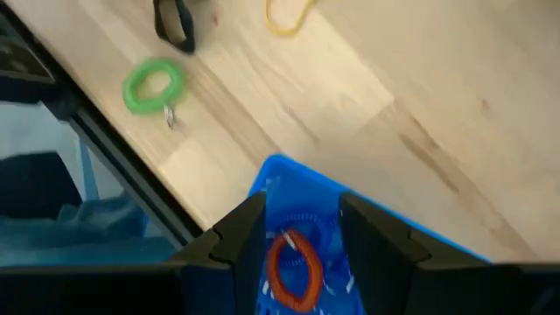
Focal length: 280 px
Q: Could you tell me how far apart the surface at (379, 140) and the blue tray at (330, 234) really are? No need to be exact. Tell me briefly.
A: Around 8 centimeters, point to point.
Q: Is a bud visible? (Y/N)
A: N.
